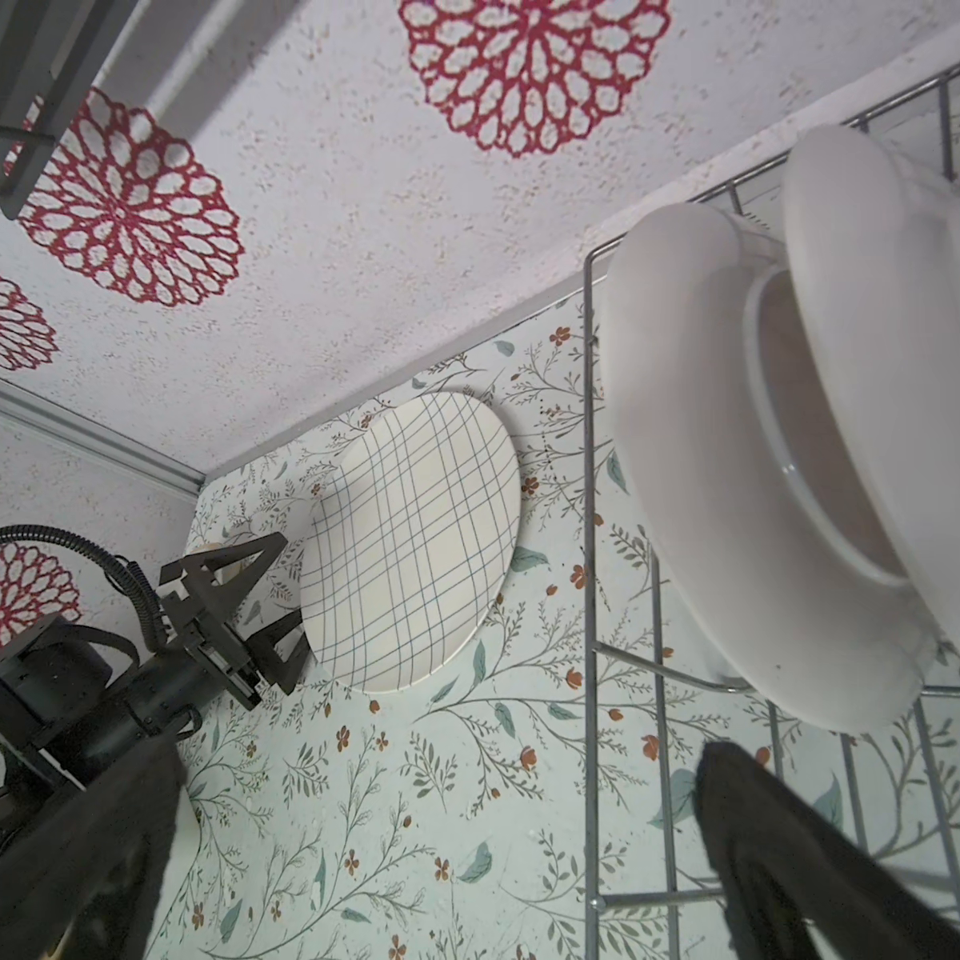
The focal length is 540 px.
<question>To get my fingers lined up with the white plate at <407, 551>, which way and how far do I move sideways, in cm? Count right as positive.</question>
<answer>-3.3</answer>
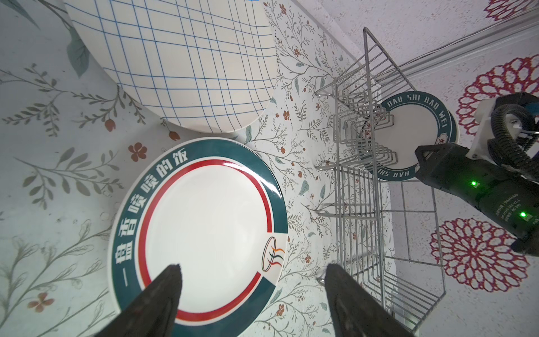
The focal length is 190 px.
<question>To get my fingers lined up with the plate at <201, 216>, which way and how far do I move sideways, in cm? Positive means right.</question>
<answer>-6.2</answer>
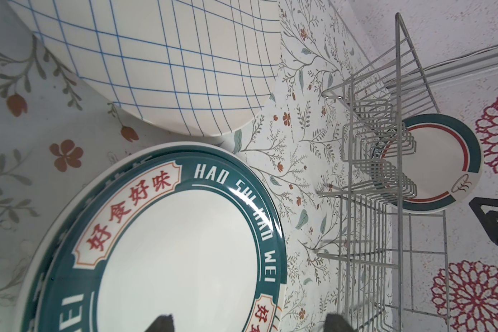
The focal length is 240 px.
<question>To get my fingers lined up with the plate at <172, 243>, which way and how far do I move sideways, in cm? Count right as positive.</question>
<answer>-5.9</answer>
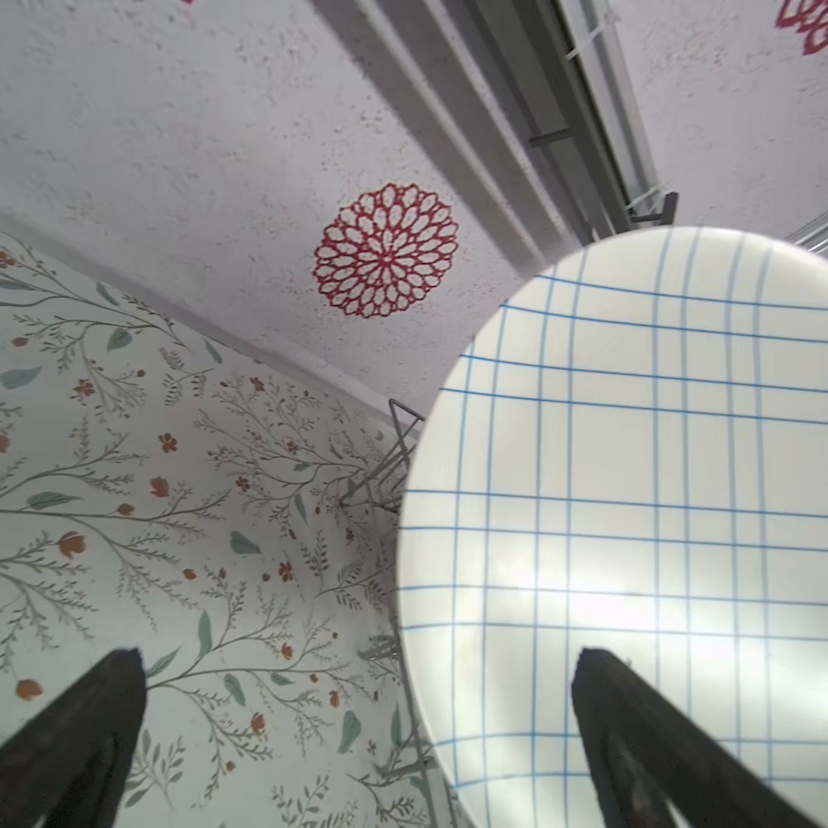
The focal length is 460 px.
<question>To get my fingers lined up with the plate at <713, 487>, which way and how far do I move sideways, in cm? Count right as positive.</question>
<answer>+13.4</answer>
